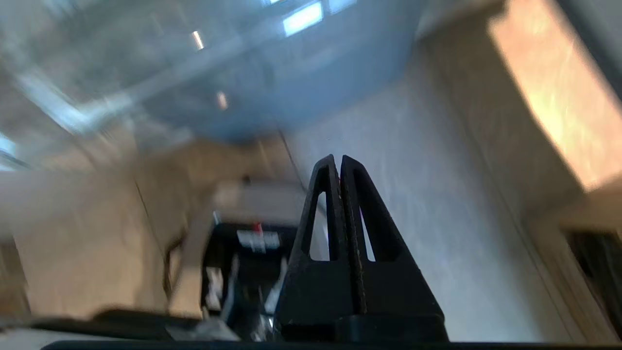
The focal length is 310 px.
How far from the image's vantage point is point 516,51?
3.499 ft

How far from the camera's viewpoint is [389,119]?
1.107m

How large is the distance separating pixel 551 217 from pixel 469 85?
51.6cm

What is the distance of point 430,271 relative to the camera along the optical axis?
1.044 meters

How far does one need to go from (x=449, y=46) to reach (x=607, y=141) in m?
0.599

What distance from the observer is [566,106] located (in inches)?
40.67

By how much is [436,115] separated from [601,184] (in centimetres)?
56.8

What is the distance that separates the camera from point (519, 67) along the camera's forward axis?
1.061 m

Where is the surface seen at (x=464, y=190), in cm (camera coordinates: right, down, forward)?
(51.4, 4.8, 105.1)

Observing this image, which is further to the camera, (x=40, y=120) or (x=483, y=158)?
(x=483, y=158)

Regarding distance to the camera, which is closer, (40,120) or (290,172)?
(40,120)

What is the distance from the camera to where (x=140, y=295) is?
3.838ft

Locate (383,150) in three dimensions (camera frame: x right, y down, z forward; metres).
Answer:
(0.248, -0.090, 1.100)

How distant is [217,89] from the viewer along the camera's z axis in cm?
59.3

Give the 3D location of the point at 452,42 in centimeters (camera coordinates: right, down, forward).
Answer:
(49.6, -47.6, 110.1)

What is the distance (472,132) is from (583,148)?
1.167 feet

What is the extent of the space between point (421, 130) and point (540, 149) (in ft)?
1.284

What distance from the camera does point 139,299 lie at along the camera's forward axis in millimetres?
1167

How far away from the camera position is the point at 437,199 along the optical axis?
1.061 m

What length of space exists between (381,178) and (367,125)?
19.6cm
